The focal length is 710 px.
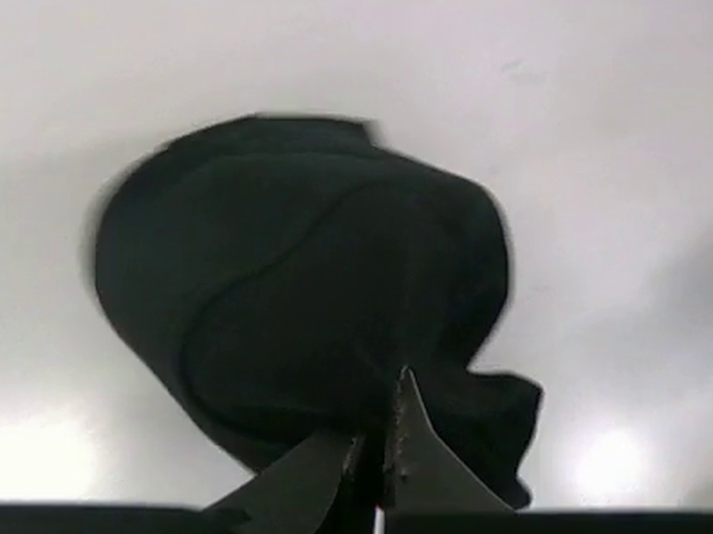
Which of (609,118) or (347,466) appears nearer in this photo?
(347,466)

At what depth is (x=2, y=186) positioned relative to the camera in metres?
0.423

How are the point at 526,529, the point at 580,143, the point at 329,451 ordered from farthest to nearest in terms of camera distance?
the point at 580,143 > the point at 329,451 > the point at 526,529

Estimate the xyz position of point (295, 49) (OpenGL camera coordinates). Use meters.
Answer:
(-0.041, 0.148, -0.495)

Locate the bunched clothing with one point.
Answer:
[287,276]

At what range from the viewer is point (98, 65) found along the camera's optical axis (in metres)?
0.452

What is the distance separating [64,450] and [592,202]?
0.404 m

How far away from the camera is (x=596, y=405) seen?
1.662 ft

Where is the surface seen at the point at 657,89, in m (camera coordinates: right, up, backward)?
(0.255, 0.151, -0.587)

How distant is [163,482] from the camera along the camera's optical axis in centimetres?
41.3

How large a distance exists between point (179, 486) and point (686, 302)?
1.330ft

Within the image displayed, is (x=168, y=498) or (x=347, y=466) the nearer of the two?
(x=347, y=466)

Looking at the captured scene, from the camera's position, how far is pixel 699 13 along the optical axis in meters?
0.621

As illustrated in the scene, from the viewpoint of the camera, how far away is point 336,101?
1.627 ft

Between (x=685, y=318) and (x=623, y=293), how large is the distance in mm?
61

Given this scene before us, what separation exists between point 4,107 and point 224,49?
0.450 ft

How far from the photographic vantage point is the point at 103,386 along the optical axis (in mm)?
415

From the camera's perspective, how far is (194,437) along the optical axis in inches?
16.66
